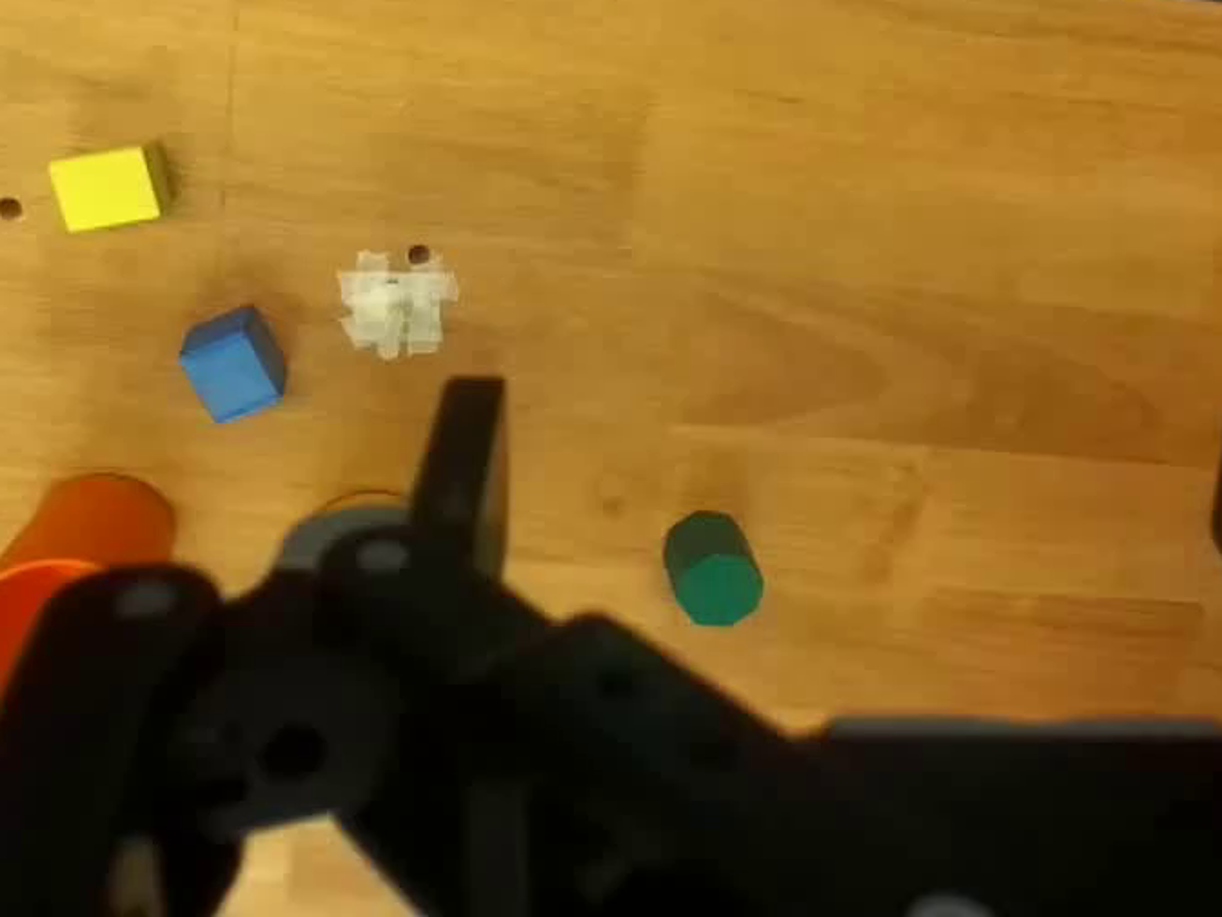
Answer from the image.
(1) If the image is read out row by row starting from the top, is the green block at (710,569) reached after the yellow block at (111,189)?
Solution: Yes
(2) For someone opposite the camera, to bring the yellow block at (111,189) closer to the green block at (710,569), should I say move it to your left or right?
Solution: Left
(3) Suppose the image is mirrored across its horizontal midline. Is the yellow block at (111,189) then left or right of centre?
Solution: Left
(4) Sweeping a ruler's edge top-to-bottom across the picture, which object does it meet first, the green block at (710,569) or the blue block at (236,362)?
Solution: The blue block
(5) If the green block at (710,569) were pushed straight away from the blue block at (236,362), which way would it move from the camera's view, right or left?
Solution: Right
